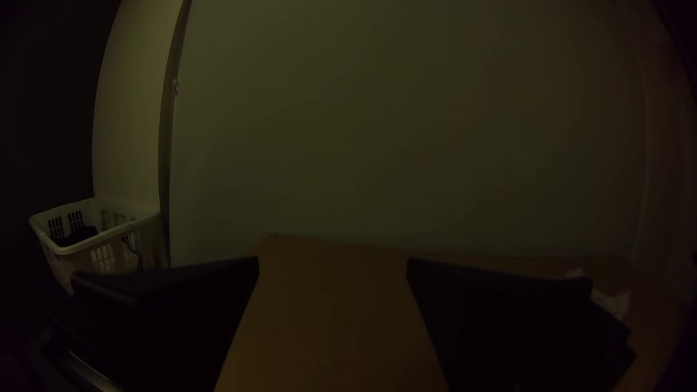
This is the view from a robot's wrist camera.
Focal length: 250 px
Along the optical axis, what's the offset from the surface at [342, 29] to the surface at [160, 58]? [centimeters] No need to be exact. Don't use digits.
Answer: ten centimetres
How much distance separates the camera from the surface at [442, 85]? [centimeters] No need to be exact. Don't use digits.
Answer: fifty centimetres
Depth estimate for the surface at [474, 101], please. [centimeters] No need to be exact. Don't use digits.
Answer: forty-nine centimetres
